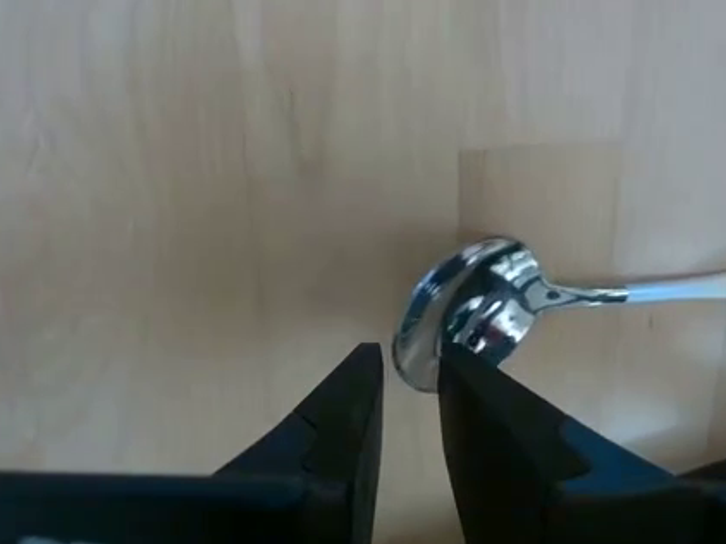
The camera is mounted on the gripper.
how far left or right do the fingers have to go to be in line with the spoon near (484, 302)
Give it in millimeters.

Something like 23 mm right.

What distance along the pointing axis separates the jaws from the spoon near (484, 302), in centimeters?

The spoon near (484, 302) is 3 cm ahead.

